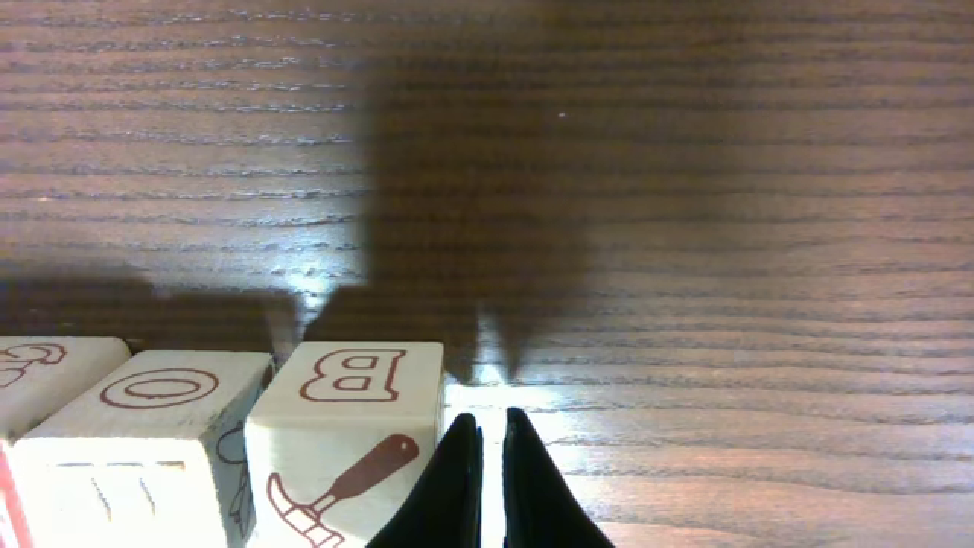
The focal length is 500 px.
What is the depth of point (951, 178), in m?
0.098
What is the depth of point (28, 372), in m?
0.089
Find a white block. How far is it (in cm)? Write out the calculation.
Position in the image: (343, 420)
Edges: (247, 445), (434, 445)
Size in pixels = 434 - 247 = 187 px
True size ≈ 3.0 cm
Distance = focal length · true size / size in pixels = 500 · 3.0 / 187 = 8.0 cm
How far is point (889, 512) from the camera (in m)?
0.123
